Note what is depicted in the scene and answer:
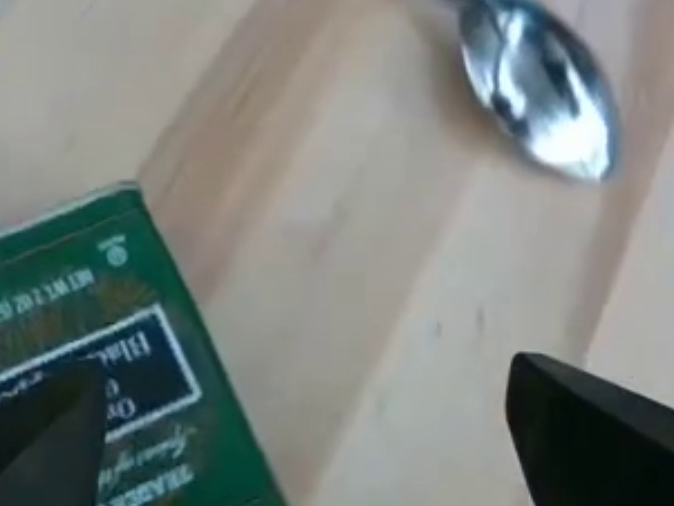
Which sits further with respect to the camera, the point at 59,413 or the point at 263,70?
the point at 263,70

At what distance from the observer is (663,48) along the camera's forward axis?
0.778ft

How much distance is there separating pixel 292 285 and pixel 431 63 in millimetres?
81

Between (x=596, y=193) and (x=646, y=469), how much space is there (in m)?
0.145

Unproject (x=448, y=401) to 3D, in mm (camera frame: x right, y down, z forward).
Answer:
(27, 37, 183)

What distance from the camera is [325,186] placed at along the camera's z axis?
0.197 meters

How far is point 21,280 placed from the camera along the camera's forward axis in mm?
141

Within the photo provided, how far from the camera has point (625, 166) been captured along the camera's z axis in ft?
0.716

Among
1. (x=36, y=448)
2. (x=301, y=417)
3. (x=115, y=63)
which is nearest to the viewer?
(x=36, y=448)

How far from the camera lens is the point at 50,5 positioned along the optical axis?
20.2cm

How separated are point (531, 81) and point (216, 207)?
0.312ft

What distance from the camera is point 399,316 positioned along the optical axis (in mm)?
188

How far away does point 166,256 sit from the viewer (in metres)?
0.150

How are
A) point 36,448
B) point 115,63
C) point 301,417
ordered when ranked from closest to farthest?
point 36,448, point 301,417, point 115,63

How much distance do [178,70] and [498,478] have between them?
0.445 feet

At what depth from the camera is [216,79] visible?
203 millimetres

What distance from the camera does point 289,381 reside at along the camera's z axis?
17.7 centimetres

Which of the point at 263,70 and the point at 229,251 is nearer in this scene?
the point at 229,251

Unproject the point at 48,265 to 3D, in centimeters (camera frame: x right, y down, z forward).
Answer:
(-5.9, 0.2, 14.3)

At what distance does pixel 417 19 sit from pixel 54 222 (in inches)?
5.08

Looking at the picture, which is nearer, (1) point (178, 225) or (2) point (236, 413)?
(2) point (236, 413)

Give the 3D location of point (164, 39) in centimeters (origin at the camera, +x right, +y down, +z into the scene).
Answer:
(-4.9, -6.0, 20.5)

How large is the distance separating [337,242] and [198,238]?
36 millimetres
